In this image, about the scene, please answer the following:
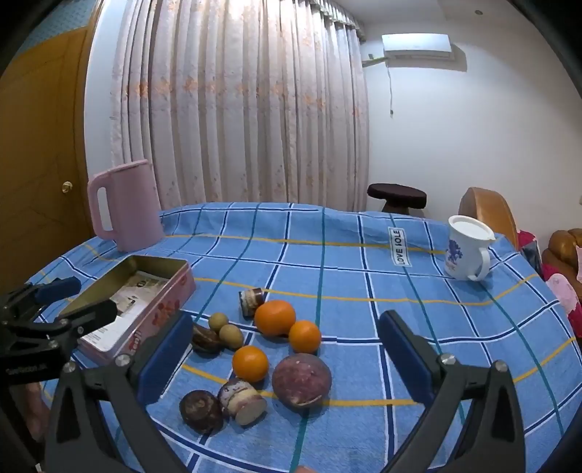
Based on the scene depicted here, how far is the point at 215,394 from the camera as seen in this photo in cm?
17.3

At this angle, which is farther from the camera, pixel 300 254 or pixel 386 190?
pixel 386 190

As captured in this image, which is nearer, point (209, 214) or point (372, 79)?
point (209, 214)

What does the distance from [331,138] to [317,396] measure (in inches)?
85.21

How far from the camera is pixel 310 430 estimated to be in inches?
5.46

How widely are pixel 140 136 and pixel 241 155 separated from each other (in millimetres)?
652

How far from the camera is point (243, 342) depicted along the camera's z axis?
22.9 centimetres

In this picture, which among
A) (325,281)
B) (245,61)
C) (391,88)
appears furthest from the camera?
(391,88)

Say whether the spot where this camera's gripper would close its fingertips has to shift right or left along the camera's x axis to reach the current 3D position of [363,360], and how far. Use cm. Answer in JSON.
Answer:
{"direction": "right", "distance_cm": 8.3}

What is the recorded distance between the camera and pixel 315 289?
12.85 inches

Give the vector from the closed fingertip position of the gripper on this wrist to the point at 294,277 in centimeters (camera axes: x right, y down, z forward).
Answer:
(1.6, 0.8, 22.7)

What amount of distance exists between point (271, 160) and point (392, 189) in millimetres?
1262

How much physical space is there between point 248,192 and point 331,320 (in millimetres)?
1312

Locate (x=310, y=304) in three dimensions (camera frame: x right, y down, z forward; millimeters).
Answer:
(35, 75, 296)

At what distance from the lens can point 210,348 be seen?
0.693ft

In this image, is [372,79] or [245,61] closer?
[245,61]

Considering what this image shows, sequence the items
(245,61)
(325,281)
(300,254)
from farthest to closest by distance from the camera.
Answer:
(245,61), (300,254), (325,281)

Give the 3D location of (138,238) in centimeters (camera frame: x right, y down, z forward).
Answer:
(-35.8, -2.6, 46.6)

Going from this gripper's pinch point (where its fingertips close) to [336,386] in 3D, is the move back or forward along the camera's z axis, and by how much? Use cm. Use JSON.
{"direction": "forward", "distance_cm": 5.1}

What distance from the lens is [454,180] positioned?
70.42 inches

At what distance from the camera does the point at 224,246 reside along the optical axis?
18.24 inches

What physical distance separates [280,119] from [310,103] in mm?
434

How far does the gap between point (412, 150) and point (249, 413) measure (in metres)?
2.668

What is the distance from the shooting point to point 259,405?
148mm

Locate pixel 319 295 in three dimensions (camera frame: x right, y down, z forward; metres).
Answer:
(0.051, 0.067, 0.313)

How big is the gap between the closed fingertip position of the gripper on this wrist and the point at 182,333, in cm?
6.2

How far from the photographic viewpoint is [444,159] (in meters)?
1.792
